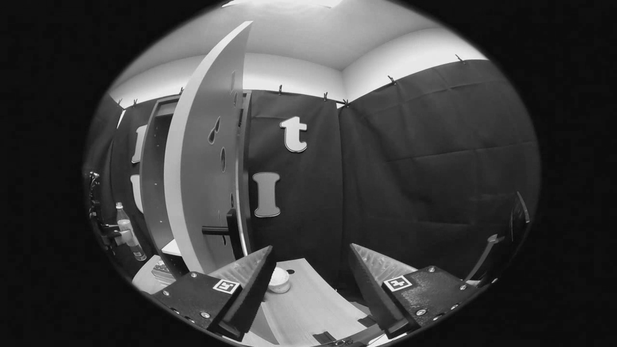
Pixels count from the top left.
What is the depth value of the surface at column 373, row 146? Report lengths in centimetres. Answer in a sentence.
The surface at column 373, row 146 sits 40.2 cm from the camera.
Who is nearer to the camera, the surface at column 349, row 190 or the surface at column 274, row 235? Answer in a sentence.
Of the surface at column 349, row 190 and the surface at column 274, row 235, nearest the camera position is the surface at column 274, row 235.
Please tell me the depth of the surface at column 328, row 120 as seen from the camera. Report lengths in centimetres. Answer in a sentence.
Seen from the camera, the surface at column 328, row 120 lies at a depth of 48.4 cm.
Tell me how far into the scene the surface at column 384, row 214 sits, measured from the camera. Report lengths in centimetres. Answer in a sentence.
Relative to the camera, the surface at column 384, row 214 sits at a depth of 37.0 cm.
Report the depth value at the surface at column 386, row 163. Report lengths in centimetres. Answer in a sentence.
The range from the camera to the surface at column 386, row 163 is 36.9 cm.
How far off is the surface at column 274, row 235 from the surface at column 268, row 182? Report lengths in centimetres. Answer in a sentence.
The real-world distance between the surface at column 268, row 182 and the surface at column 274, row 235 is approximately 17.1 cm.
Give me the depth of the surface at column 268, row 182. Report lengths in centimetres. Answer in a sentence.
The photo places the surface at column 268, row 182 at a depth of 39.7 cm.
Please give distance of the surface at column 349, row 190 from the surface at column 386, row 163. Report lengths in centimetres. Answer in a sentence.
Between the surface at column 349, row 190 and the surface at column 386, row 163, the distance is 16.4 cm.
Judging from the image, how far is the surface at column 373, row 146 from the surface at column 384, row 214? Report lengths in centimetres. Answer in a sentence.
The surface at column 373, row 146 and the surface at column 384, row 214 are 21.8 cm apart.
